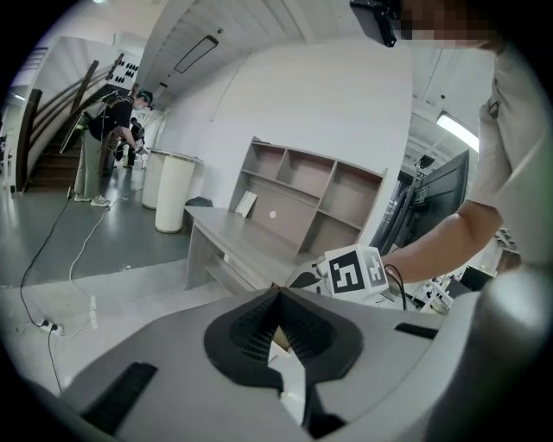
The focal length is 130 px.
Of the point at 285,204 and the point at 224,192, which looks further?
the point at 224,192

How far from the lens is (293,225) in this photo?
36.05 inches

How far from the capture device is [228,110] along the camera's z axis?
4.031ft

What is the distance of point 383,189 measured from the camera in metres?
0.626

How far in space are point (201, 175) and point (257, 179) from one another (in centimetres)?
90.6

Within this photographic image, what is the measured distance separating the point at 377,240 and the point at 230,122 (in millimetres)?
2031

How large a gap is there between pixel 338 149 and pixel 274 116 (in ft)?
2.106

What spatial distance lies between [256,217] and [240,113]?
1.152 meters

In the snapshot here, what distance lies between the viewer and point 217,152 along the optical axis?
1306 mm

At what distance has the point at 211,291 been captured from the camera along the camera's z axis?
1031 mm

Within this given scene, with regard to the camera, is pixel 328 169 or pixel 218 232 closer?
pixel 218 232

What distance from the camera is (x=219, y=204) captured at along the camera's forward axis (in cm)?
129.9

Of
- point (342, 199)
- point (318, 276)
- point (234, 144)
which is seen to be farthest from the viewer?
point (234, 144)

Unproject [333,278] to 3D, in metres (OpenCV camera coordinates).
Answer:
(0.087, 0.086, 0.178)

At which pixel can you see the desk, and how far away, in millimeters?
[234,246], 599 millimeters

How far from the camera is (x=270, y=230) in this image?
1.000m

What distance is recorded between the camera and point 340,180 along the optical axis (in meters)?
0.743

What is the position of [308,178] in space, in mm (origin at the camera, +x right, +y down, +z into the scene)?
(228, -293, 842)
